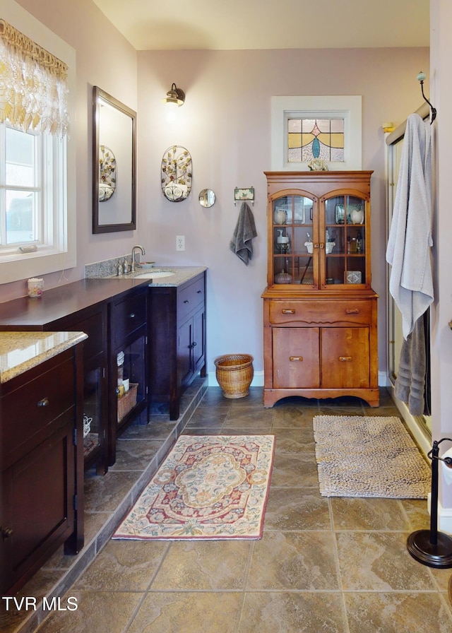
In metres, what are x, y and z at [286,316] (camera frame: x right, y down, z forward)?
(0.43, 0.00, 3.86)

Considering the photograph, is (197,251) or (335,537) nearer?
(335,537)

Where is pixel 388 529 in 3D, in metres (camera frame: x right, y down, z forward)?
(0.68, 0.89, 2.27)

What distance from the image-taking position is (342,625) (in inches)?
66.7

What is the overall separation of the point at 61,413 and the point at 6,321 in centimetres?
45

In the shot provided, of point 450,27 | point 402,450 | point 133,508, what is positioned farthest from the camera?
point 402,450

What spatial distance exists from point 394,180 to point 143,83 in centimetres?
208

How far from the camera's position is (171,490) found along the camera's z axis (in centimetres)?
263

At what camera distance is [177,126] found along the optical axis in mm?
4285

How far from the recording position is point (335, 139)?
4.23 meters

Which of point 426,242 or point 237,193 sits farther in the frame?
point 237,193

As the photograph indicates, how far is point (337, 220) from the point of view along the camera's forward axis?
3936 mm

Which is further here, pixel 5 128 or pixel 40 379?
pixel 5 128

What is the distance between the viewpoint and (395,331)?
4031 mm

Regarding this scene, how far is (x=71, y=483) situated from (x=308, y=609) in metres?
0.89

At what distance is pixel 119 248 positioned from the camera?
3.92 meters

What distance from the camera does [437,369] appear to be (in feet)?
7.27

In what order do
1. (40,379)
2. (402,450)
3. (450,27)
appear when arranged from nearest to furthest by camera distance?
(40,379)
(450,27)
(402,450)

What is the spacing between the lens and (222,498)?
255 cm

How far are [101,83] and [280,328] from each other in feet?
6.62

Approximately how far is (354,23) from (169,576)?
3.57 meters

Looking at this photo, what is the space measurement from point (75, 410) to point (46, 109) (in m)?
1.55

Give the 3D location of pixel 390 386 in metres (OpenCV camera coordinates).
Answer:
(1.29, 0.55, 4.25)
